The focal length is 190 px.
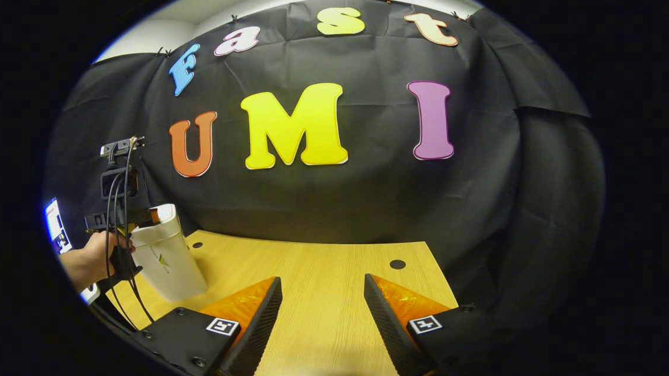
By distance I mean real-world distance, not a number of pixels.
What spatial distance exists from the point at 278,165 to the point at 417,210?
1.675ft

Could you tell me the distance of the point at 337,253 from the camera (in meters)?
0.646

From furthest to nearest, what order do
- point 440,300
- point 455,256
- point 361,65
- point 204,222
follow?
1. point 204,222
2. point 455,256
3. point 361,65
4. point 440,300

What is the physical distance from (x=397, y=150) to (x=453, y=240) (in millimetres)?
469

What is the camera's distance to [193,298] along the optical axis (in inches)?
13.49

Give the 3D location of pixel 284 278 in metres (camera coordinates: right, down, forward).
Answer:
(-0.153, 0.319, 0.505)

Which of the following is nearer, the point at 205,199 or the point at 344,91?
the point at 344,91

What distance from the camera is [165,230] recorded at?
11.92 inches

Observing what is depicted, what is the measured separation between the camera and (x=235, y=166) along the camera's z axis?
0.624 m

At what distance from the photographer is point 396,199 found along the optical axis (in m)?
0.604

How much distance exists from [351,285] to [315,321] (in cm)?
17.1

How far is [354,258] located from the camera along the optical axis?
2.010 ft

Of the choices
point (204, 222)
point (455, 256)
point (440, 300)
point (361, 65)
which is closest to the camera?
point (440, 300)

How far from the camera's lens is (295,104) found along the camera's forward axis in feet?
1.802

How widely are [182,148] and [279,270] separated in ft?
2.355

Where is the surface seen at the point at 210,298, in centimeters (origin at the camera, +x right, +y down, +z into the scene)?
(-36.0, 36.7, 36.9)

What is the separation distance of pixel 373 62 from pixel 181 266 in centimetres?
90.7

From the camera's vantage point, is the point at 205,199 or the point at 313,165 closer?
the point at 313,165

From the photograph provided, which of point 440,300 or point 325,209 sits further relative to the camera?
point 325,209

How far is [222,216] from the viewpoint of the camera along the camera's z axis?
69.6cm

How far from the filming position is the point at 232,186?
2.121ft

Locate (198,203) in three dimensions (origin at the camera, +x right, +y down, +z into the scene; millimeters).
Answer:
(-609, 73, 683)

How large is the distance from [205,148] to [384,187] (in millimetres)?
697
